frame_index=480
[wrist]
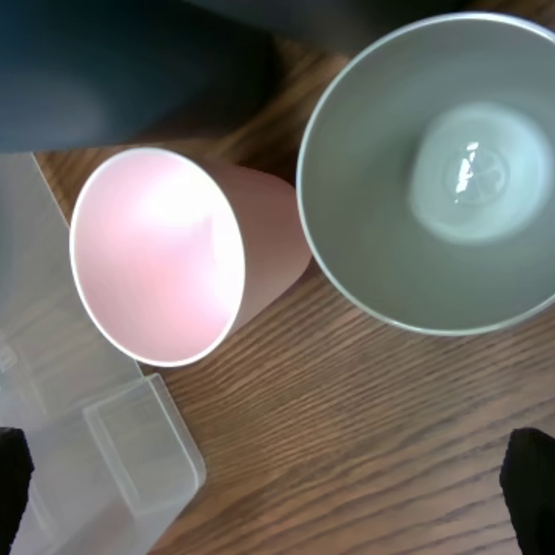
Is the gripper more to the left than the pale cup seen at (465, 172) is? yes
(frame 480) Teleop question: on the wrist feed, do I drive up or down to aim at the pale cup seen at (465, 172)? up
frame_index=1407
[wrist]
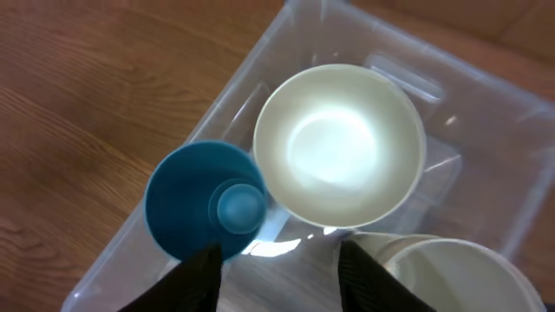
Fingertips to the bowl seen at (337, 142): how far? about 268 millimeters
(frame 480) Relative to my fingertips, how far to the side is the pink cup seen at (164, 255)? 41 millimeters to the left
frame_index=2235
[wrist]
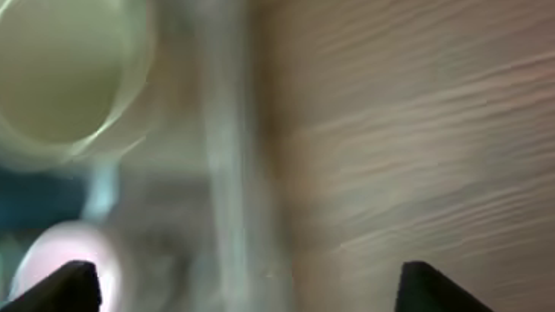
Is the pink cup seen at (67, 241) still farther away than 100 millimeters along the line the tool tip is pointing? yes
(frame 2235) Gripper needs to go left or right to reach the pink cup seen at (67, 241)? left
